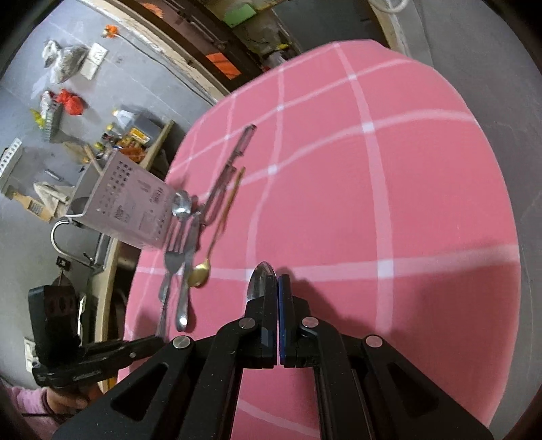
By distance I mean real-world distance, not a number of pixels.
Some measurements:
What is the distance between the point at [122, 278] and the point at [186, 259], measured point to point? 584 mm
Tell me the distance from the viewpoint to the point at [367, 230]. 108 mm
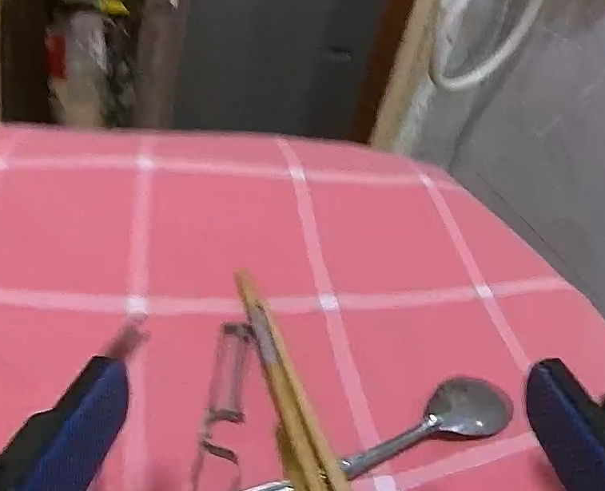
What is the distance between the point at [52, 254] and the point at [521, 382], measured point to point? 264 mm
Tell me the distance from the viewpoint to the point at [528, 325]. 278 mm
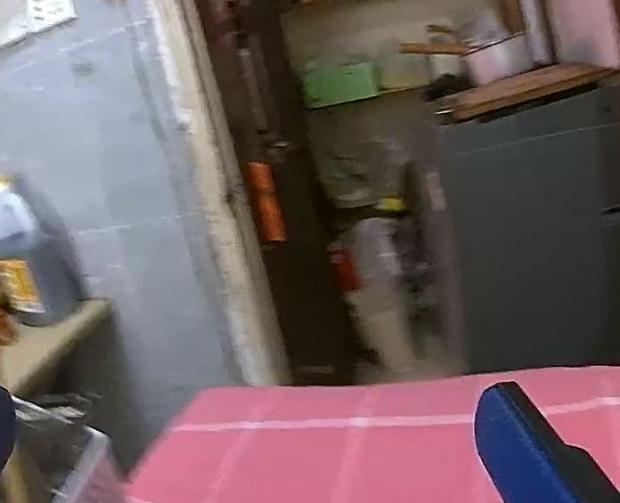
What is the distance between the point at [414, 12] and the point at [228, 157], measured point to point? 1391 mm
Tell me the distance from the viewpoint to the point at [196, 315]. 873 mm
